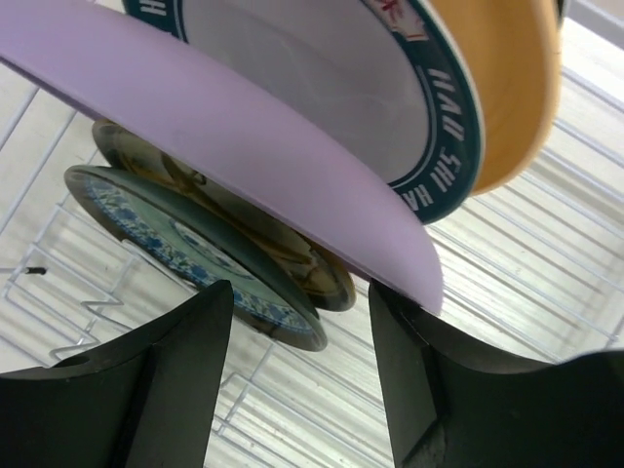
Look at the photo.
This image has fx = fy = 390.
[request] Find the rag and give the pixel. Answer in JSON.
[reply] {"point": null}
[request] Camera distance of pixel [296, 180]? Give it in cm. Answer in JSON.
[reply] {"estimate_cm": 8.4}
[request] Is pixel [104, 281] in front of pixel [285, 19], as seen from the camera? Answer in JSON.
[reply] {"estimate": false}
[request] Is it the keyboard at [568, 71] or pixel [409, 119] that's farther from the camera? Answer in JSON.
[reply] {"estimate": null}
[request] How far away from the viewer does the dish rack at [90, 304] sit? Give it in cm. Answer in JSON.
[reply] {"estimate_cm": 27.5}
